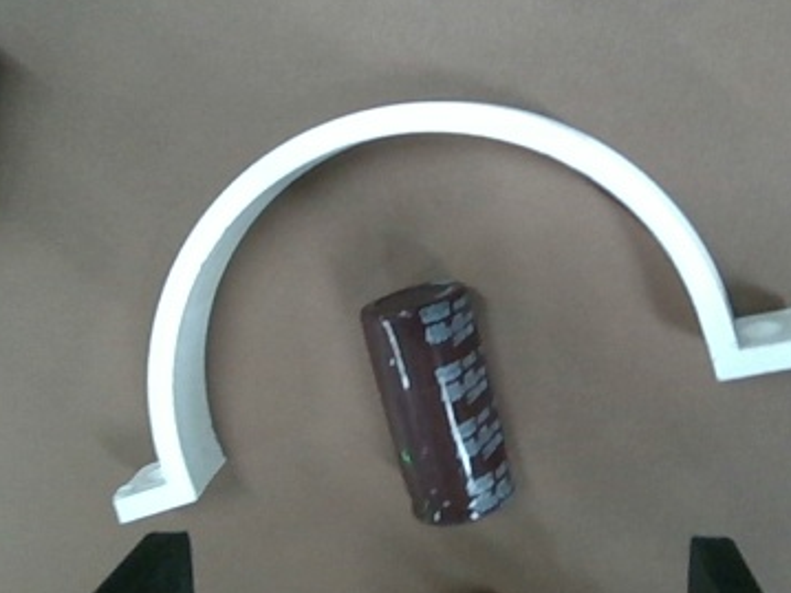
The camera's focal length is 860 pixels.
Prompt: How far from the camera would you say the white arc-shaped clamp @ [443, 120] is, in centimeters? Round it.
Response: 21 centimeters

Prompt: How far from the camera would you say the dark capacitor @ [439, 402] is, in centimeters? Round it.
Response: 22 centimeters

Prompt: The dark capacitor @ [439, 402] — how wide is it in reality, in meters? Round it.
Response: 0.03 meters

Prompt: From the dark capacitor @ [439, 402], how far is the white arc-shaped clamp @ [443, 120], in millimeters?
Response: 73 millimeters

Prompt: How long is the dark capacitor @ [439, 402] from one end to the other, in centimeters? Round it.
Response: 6 centimeters

